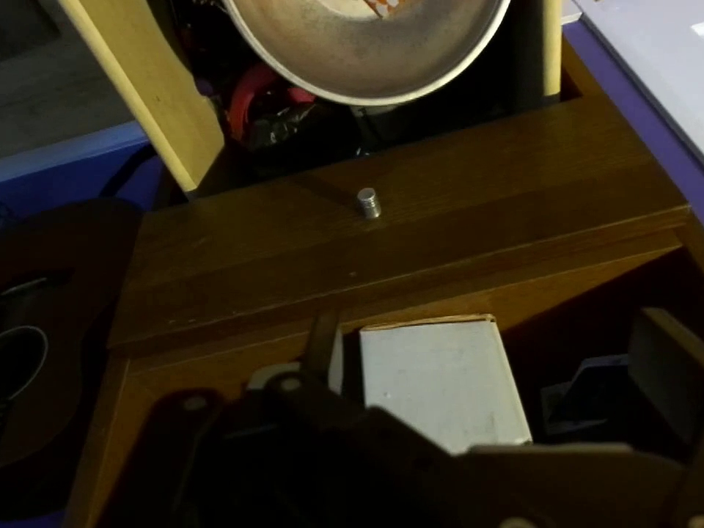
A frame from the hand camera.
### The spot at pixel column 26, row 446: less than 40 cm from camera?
no

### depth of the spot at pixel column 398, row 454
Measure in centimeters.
Maybe 8.6 cm.

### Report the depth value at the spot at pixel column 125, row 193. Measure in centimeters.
It's about 104.9 cm away.

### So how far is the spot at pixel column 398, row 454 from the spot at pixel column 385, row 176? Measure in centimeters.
Roughly 29.7 cm.

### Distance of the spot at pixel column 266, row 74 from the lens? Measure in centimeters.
Maybe 46.5 cm.

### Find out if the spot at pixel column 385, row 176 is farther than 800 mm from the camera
no

